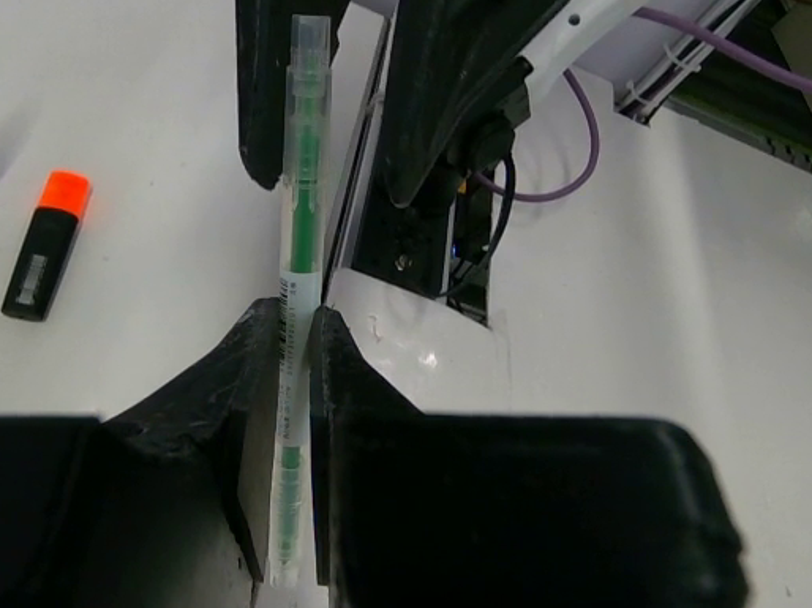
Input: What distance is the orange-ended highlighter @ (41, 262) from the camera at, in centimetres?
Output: 37.2 centimetres
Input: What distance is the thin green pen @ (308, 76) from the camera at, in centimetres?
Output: 12.8 centimetres
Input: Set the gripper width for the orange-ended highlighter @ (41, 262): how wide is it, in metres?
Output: 0.028 metres
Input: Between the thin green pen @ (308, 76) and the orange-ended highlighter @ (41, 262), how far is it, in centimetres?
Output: 29.8 centimetres
